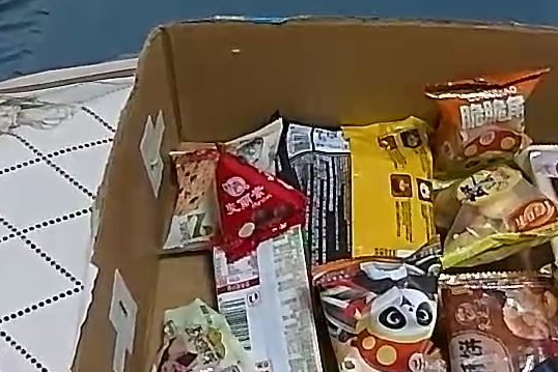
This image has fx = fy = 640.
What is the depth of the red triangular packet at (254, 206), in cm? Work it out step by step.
True span ≈ 5.1 cm
Edges: (217, 205), (305, 208)
Apparent span = √((305 - 217)² + (208 - 205)²) = 88 px
Distance = focal length × true span / apparent span = 640 × 5.1 / 88 = 37.1 cm
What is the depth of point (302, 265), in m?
0.352
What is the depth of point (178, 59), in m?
0.419
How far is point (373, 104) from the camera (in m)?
0.441
